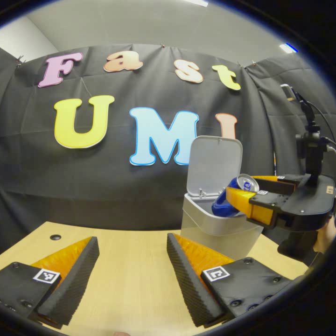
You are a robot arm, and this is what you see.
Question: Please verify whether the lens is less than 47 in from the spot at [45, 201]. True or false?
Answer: True.

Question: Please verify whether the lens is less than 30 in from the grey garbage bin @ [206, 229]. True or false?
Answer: True.

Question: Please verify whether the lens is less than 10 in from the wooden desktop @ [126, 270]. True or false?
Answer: False.

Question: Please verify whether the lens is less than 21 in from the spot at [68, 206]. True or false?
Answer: False.

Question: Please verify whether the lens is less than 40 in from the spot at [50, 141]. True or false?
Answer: True.

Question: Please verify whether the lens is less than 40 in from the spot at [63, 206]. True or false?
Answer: True.

